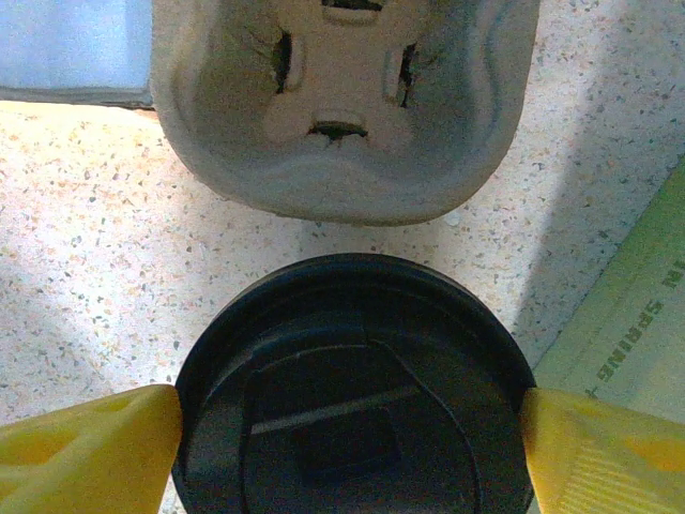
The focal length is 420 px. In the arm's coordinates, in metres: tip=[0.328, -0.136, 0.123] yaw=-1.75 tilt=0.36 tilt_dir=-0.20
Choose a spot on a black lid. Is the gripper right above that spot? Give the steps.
Black lid: pixel (355, 384)
Going straight down, the gripper lands at: (348, 409)
Gap right in the image ≈ 0.001 m
Gap up in the image ≈ 0.009 m
Image right, in the arm's axes = (cos(yaw), sin(yaw)) = (cos(-1.75), sin(-1.75)) = (-0.178, -0.984)
Image up, in the arm's axes = (-sin(yaw), cos(yaw)) = (0.984, -0.178)
Move = gap right × image right + gap up × image up = 0.001 × (-0.178, -0.984) + 0.009 × (0.984, -0.178) = (0.009, -0.003) m
New position = tip + move = (0.328, -0.136) + (0.009, -0.003) = (0.337, -0.139) m
Length of the move = √(0.009² + (-0.003)²) = 0.009 m
Lined up (within 0.02 m)? 0.009 < 0.02, so yes
